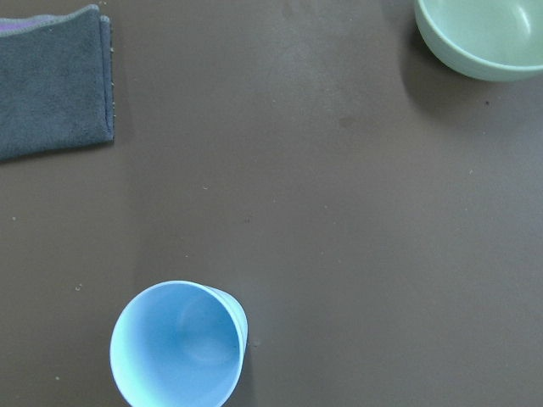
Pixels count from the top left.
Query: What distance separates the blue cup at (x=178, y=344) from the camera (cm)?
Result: approximately 29.7 cm
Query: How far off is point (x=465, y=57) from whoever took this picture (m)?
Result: approximately 0.257 m
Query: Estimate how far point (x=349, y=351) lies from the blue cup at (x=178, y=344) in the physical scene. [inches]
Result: approximately 5.1 in
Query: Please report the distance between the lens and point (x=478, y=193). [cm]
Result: approximately 29.8 cm
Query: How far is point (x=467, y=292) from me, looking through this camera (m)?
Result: approximately 0.288 m
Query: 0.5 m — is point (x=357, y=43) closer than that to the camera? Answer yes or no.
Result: yes
